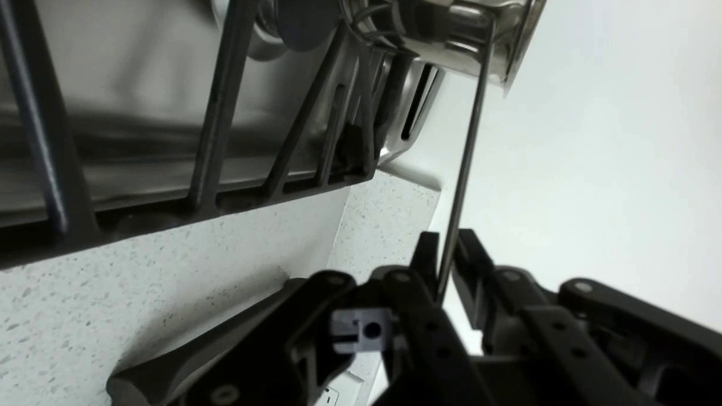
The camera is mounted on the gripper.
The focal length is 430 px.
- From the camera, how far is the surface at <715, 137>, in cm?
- Somewhere near 42.0 cm.
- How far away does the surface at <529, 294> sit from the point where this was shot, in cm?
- Looks like 11.5 cm.
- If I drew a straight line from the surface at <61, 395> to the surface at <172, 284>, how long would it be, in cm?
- Close to 7.7 cm.
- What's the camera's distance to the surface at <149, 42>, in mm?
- The surface at <149, 42> sits about 202 mm away.
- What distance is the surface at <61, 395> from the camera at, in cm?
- 22.1 cm.
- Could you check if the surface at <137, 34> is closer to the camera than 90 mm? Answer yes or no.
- No.
